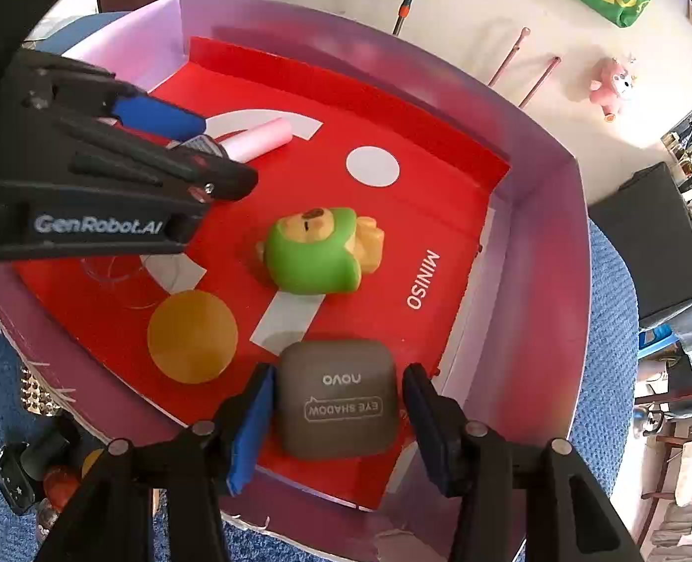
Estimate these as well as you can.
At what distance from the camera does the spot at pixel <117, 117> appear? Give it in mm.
96 millimetres.
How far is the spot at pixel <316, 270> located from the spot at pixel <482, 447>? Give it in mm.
80 millimetres.
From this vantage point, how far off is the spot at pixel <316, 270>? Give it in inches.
4.4 inches.
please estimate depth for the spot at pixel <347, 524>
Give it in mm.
93 millimetres.
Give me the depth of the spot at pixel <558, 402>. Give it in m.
0.082 metres.
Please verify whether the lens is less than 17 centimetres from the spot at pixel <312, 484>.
Yes.
